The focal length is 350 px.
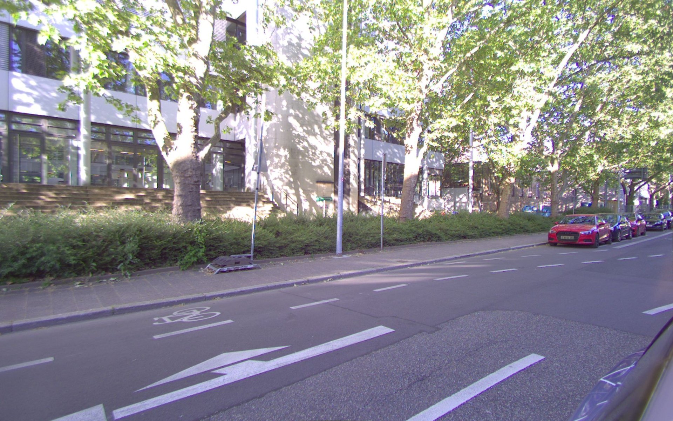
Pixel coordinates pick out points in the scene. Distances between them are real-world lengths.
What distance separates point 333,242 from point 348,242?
2.59 ft

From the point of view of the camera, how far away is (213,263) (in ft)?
26.4

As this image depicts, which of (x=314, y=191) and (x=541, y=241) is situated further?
(x=314, y=191)

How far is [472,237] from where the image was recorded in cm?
1595

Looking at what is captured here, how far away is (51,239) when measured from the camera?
6526 mm

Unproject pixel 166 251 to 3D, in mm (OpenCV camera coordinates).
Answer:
(-3625, 939, 7634)

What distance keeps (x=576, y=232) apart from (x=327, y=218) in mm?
10938

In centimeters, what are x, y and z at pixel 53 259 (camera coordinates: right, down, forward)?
(-500, 91, 624)

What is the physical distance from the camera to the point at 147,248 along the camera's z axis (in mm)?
7506

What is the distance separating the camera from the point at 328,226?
11.6 metres

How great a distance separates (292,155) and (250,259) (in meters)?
11.7

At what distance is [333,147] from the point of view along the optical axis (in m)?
21.0

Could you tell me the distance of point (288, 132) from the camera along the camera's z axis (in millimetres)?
19134

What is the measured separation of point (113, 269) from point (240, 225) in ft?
10.5

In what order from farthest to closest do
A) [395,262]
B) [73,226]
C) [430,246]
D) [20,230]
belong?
1. [430,246]
2. [395,262]
3. [73,226]
4. [20,230]

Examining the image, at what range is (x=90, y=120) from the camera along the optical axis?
56.8 ft

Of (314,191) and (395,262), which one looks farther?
(314,191)

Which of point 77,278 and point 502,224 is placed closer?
point 77,278

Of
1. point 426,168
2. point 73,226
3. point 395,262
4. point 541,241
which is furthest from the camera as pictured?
point 426,168

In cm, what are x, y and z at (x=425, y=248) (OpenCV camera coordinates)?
(331, 145, 1241)

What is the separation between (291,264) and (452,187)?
4156 cm

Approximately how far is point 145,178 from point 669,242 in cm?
2839

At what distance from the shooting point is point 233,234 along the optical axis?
8.96 meters
